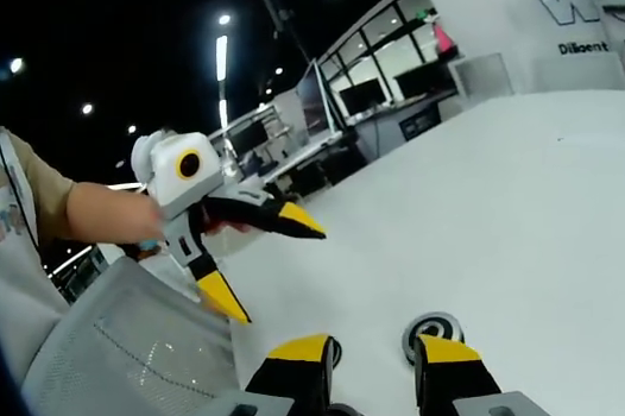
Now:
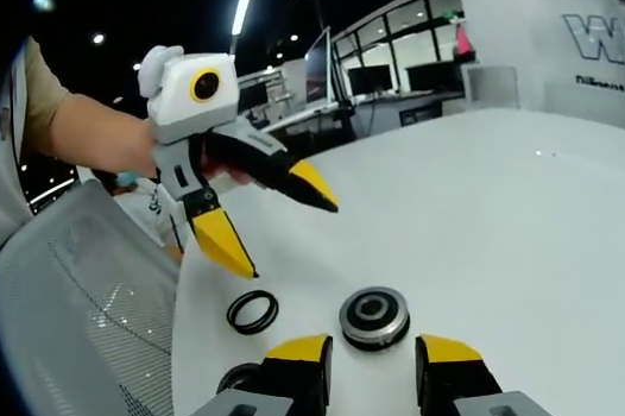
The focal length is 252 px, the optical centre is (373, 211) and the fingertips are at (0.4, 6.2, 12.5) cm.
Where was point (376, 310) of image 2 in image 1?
[435, 333]
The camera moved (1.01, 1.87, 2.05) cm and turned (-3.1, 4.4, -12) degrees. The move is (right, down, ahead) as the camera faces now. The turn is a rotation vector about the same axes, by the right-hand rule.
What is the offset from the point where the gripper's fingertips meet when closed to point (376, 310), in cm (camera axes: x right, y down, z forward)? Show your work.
In image 1: (435, 333)
Lens distortion: too large to triangulate
Depth by eye ≈ 14.2 cm
Right of the camera ≈ 0.1 cm
Down from the camera ≈ 5.9 cm
Offset = (right, down, depth) - fingertips = (0.1, 5.9, 14.2) - (0.4, 6.2, 12.5) = (-0.3, -0.3, 1.7) cm
Would closing now pinch that exact spot? no
